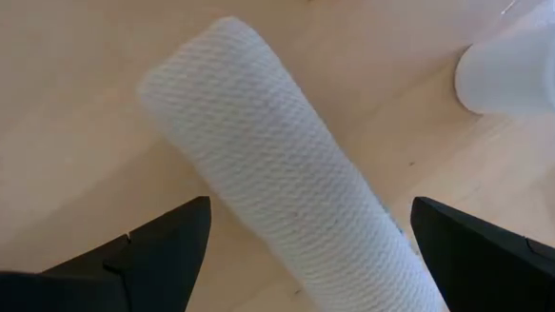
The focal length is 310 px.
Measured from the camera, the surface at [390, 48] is sixteen centimetres away.
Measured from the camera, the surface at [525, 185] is twenty centimetres away.
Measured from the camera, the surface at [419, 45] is seventeen centimetres away.
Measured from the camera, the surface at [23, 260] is thirteen centimetres away.
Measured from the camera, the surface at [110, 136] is thirteen centimetres away.
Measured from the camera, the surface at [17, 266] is thirteen centimetres away.
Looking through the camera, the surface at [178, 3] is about thirteen centimetres away.
